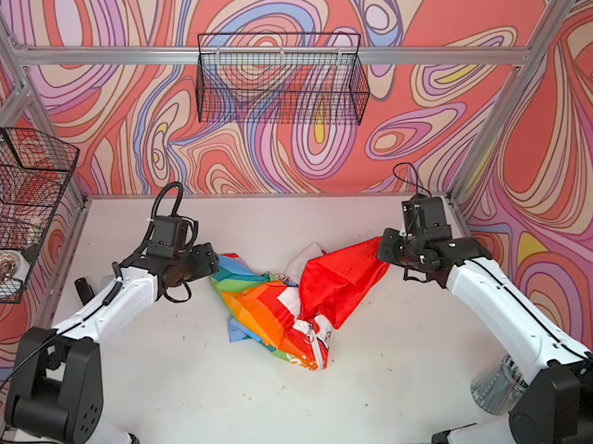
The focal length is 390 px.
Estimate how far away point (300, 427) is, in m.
0.824
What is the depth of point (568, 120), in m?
0.819
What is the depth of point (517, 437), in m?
0.477
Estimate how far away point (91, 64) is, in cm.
94.7
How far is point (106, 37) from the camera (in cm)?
89.5
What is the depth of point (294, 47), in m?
0.920
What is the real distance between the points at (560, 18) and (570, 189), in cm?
36.6
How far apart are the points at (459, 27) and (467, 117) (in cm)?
25.7
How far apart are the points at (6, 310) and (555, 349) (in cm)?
102.2
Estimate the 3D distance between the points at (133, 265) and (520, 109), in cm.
99.1
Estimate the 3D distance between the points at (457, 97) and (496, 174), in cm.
23.8
